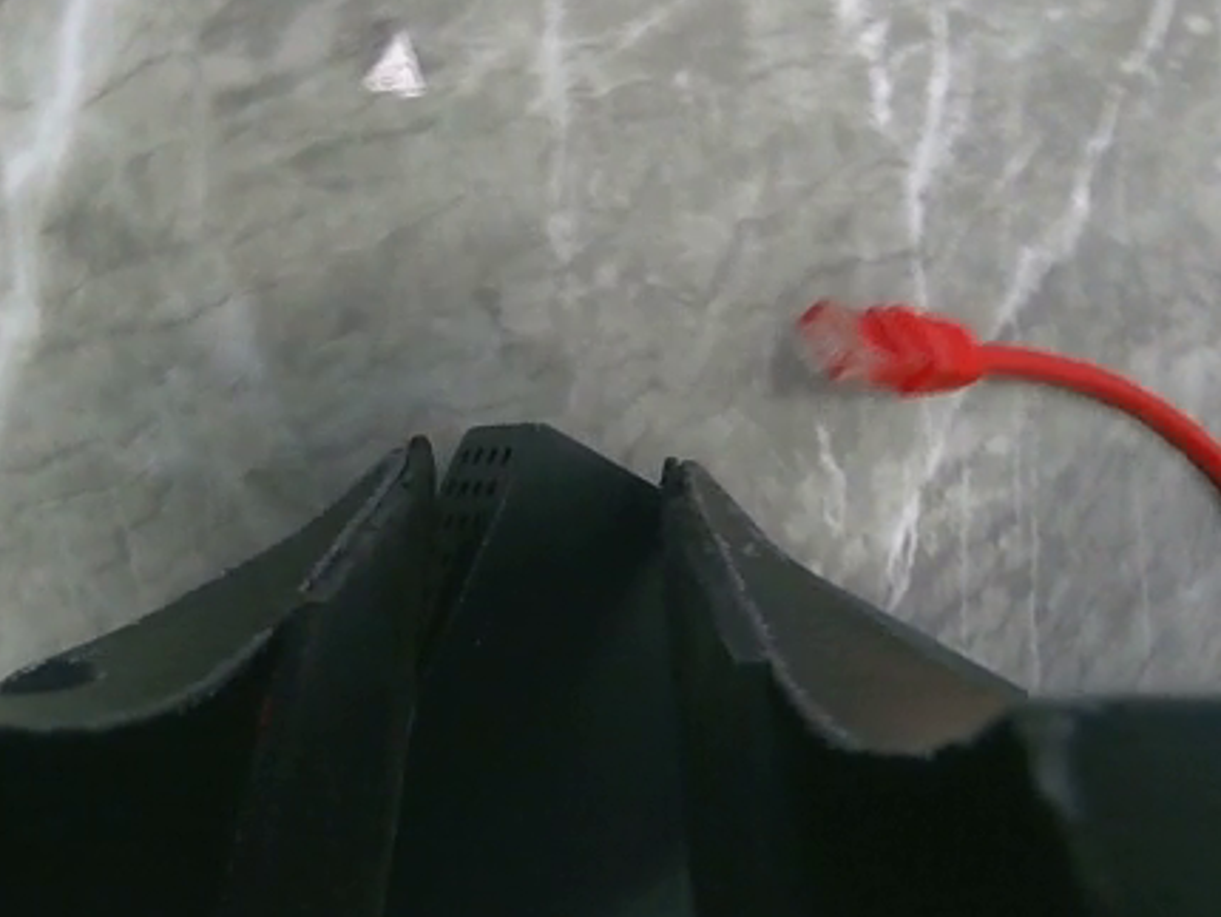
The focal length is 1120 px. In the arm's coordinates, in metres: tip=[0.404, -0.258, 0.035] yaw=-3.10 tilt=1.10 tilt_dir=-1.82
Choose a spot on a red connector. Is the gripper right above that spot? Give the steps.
Red connector: pixel (910, 353)
Spot straight below the gripper: (547, 480)
Error right in the picture ≈ 0.083 m
Error up in the picture ≈ 0.026 m
Picture right, in the arm's axes = (cos(yaw), sin(yaw)) = (cos(-3.10), sin(-3.10)) = (-0.999, -0.042)
Picture up, in the arm's axes = (-sin(yaw), cos(yaw)) = (0.042, -0.999)
Move = error right × picture right + error up × picture up = 0.083 × (-0.999, -0.042) + 0.026 × (0.042, -0.999) = (-0.082, -0.029) m
Goal = tip + move = (0.404, -0.258) + (-0.082, -0.029) = (0.322, -0.287) m
Distance to move = √((-0.082)² + (-0.029)²) = 0.087 m
Lined up (within 0.02 m)? 0.087 ≥ 0.02, so no
